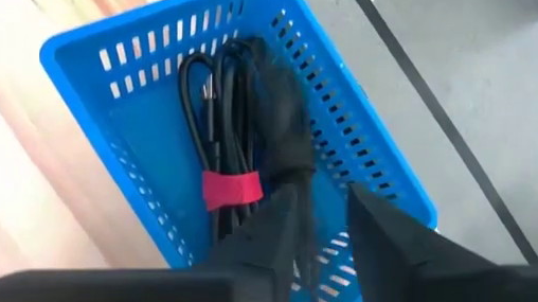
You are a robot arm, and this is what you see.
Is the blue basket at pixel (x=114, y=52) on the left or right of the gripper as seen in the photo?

left

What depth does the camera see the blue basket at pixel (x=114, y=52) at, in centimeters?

14.3 cm

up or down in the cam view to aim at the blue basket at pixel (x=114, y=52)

up

